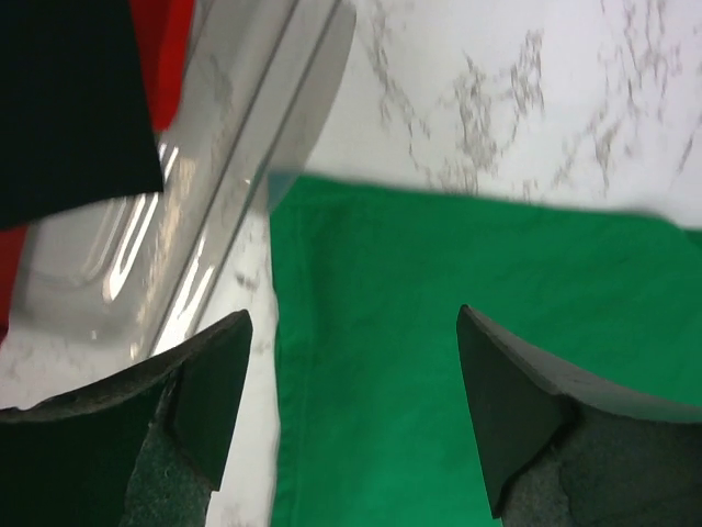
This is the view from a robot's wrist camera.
How far must the fingertips go to be at the translucent tub @ (219, 208)?
A. 278 millimeters B. 518 millimeters C. 149 millimeters D. 967 millimeters
C
